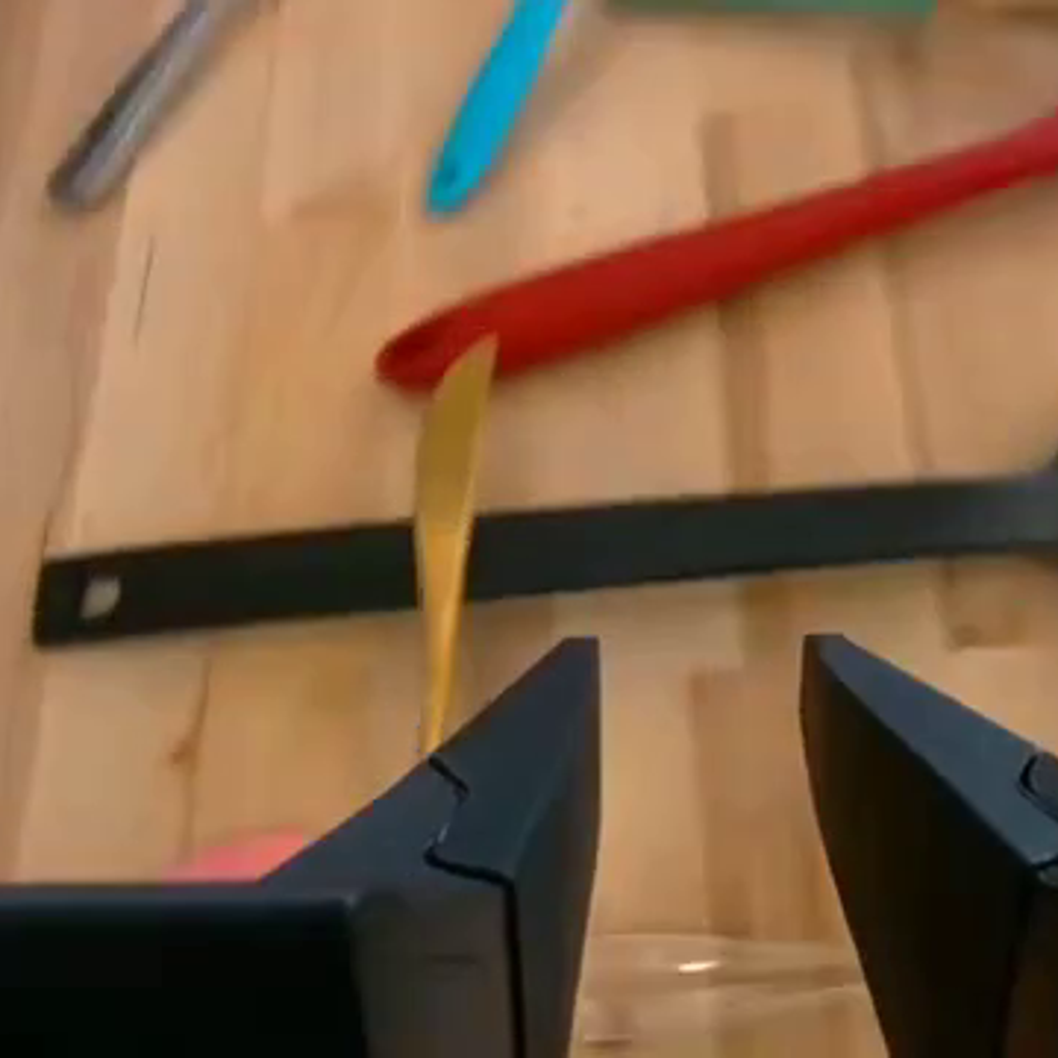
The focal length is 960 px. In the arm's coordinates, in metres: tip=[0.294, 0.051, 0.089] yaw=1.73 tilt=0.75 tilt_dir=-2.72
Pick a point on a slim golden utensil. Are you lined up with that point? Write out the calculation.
Slim golden utensil: pixel (459, 407)
Going straight down, the gripper lands at: (790, 775)
Error right in the picture ≈ -0.073 m
Error up in the picture ≈ 0.087 m
Picture right, in the arm's axes = (cos(yaw), sin(yaw)) = (cos(1.73), sin(1.73)) = (-0.159, 0.987)
Picture up, in the arm's axes = (-sin(yaw), cos(yaw)) = (-0.987, -0.159)
Move = error right × picture right + error up × picture up = -0.073 × (-0.159, 0.987) + 0.087 × (-0.987, -0.159) = (-0.074, -0.086) m
Target = tip + move = (0.294, 0.051) + (-0.074, -0.086) = (0.220, -0.035) m
Length of the move = √((-0.074)² + (-0.086)²) = 0.113 m
Lined up (within 0.02 m)? 0.113 ≥ 0.02, so no
